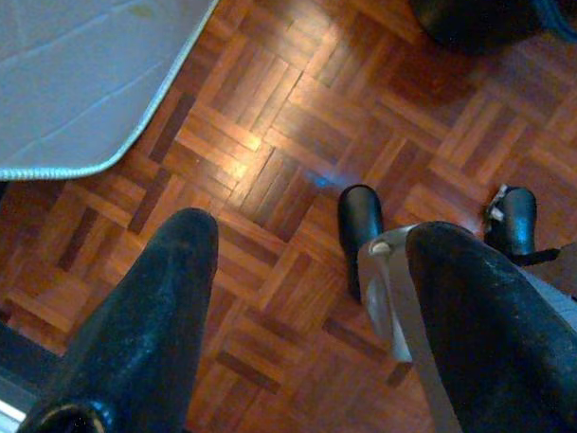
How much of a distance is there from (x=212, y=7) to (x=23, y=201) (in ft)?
1.487

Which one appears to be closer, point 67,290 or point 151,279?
point 151,279

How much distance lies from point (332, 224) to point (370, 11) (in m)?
0.343

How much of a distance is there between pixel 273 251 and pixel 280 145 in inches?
6.98

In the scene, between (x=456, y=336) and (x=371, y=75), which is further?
(x=371, y=75)

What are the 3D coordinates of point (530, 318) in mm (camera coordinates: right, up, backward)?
(39, -16, -61)

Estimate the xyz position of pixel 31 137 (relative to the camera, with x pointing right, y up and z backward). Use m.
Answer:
(-0.256, 0.078, -0.373)

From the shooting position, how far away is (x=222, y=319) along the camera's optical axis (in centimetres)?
66.2

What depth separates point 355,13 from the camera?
1.956 feet

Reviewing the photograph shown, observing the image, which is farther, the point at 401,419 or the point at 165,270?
the point at 401,419

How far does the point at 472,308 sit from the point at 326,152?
0.570m

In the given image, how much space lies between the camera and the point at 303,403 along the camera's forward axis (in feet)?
2.221

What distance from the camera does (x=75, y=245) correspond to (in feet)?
2.132

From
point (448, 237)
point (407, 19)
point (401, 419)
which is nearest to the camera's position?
point (448, 237)

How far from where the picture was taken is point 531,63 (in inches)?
23.72

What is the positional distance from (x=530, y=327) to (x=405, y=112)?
23.81 inches

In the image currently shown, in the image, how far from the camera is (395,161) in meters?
0.626

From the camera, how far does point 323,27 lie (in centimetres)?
60.1

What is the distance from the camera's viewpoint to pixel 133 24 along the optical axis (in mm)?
418

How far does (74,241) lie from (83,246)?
0.061 feet

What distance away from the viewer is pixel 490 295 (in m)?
0.067

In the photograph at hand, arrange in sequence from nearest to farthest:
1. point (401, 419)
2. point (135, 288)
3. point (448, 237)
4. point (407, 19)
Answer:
1. point (135, 288)
2. point (448, 237)
3. point (407, 19)
4. point (401, 419)

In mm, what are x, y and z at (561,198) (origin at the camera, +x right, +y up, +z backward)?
(450, 30, -627)
